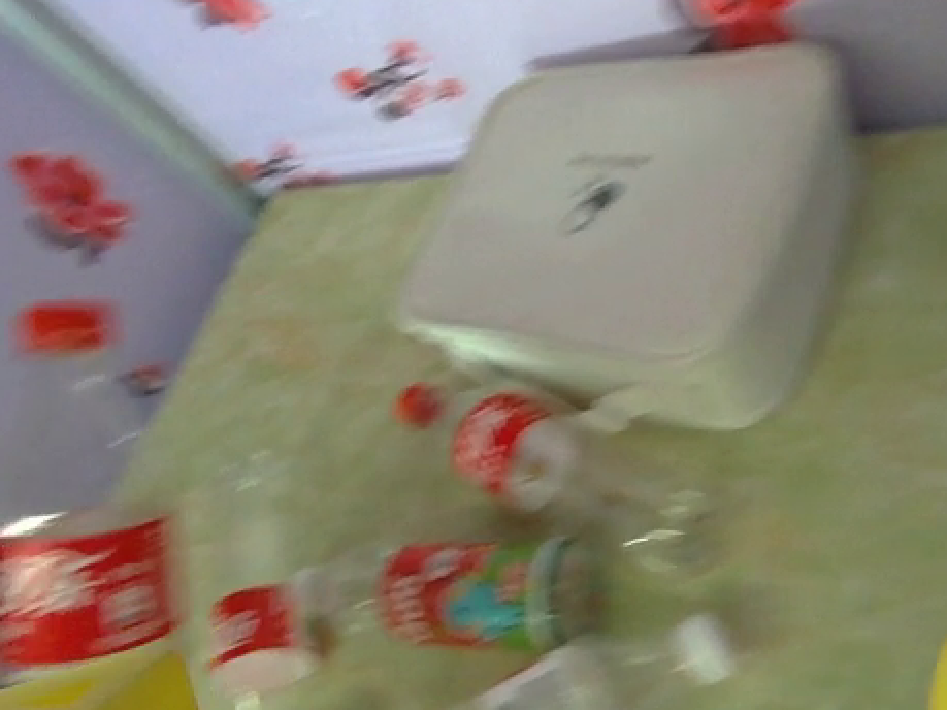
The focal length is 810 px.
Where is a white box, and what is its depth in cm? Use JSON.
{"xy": [630, 252], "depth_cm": 46.3}
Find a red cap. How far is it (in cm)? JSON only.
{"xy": [419, 405], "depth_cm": 55.1}
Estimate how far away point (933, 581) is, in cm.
38.8
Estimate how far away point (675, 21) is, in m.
0.530
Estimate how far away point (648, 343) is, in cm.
42.5
